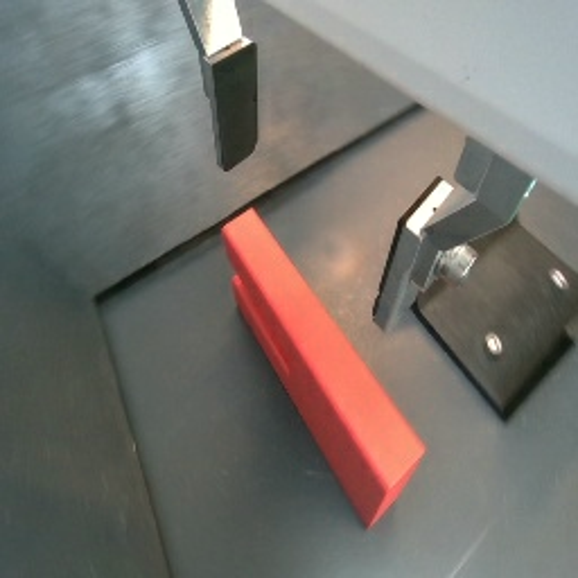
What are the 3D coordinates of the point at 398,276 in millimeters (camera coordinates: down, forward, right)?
(-4, 115, 38)

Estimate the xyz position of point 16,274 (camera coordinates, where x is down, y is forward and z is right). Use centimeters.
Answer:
(-0.9, 23.7, -18.0)

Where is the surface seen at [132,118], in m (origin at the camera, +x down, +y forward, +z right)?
(-0.104, 0.282, -0.121)

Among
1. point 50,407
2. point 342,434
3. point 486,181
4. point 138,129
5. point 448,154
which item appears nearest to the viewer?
point 486,181

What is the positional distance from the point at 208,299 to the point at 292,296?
10.4 centimetres

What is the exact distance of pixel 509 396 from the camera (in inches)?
8.94

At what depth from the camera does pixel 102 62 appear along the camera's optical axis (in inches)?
10.79

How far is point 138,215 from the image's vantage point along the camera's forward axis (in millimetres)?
285

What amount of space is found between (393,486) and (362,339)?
0.113 meters

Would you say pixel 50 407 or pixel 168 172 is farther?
pixel 168 172

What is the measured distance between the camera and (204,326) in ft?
0.888

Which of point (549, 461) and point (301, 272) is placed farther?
point (301, 272)

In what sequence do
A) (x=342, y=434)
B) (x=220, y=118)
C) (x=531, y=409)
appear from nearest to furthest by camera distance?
(x=220, y=118), (x=342, y=434), (x=531, y=409)

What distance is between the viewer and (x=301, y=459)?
0.221 metres

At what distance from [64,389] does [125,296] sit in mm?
87

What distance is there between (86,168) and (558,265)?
373 millimetres

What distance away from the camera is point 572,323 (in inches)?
9.83

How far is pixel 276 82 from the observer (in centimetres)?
32.5

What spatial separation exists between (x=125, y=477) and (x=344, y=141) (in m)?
0.287

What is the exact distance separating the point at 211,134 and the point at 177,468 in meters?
0.203

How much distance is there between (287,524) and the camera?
20.4 cm

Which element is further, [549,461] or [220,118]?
[549,461]

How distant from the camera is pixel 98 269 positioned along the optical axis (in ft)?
0.906
